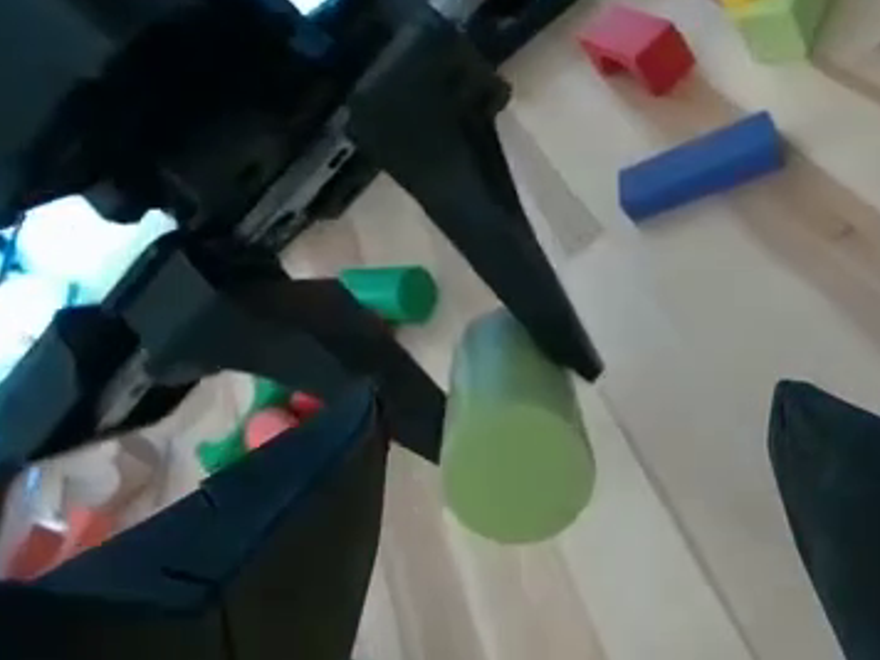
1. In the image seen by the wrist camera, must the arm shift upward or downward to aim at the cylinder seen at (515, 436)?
For the fingers to point right at the cylinder seen at (515, 436), the wrist-cam view says move down.
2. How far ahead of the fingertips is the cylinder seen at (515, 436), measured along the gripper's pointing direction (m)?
The remaining forward travel before the fingers are even with the cylinder seen at (515, 436) is 0.032 metres.
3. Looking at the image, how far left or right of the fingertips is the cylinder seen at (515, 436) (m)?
To be in line with the cylinder seen at (515, 436), the fingertips should slide 0.008 metres left.
